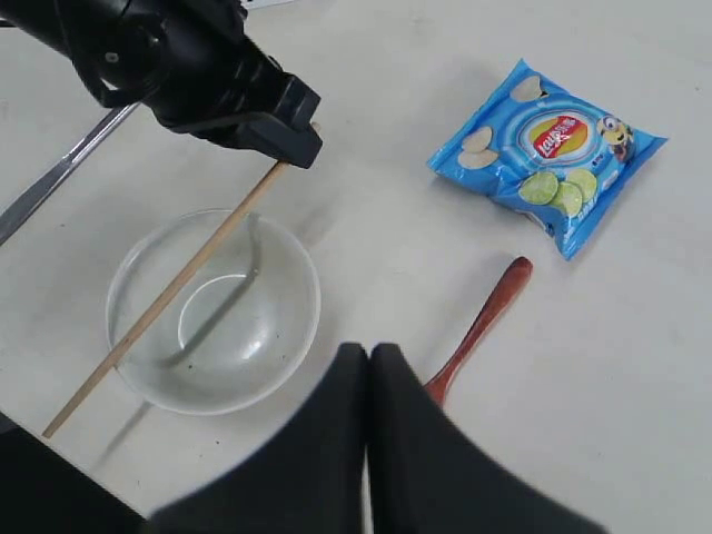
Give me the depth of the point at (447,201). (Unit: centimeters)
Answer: Roughly 41.6 centimeters.
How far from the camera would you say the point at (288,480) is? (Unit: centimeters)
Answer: Its depth is about 6.5 centimeters.
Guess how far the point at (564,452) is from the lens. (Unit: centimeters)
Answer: 34.8 centimeters.
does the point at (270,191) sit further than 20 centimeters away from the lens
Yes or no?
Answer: yes
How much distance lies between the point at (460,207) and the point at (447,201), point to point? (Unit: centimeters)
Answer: It's about 1.0 centimeters.
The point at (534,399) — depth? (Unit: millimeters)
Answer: About 360 millimeters from the camera.
